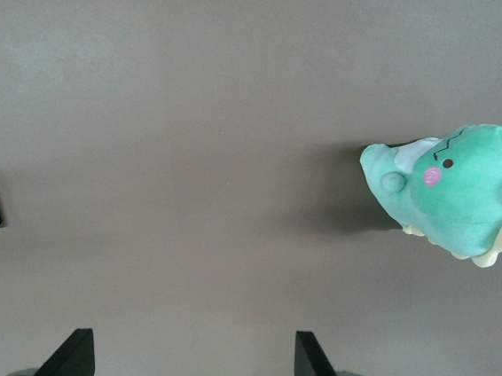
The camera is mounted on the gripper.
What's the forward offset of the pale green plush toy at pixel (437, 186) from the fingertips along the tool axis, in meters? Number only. 0.156
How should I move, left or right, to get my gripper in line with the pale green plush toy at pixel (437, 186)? right
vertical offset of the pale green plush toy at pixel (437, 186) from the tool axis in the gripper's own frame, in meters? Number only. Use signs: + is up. 0.067
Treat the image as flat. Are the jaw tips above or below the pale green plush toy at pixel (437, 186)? below
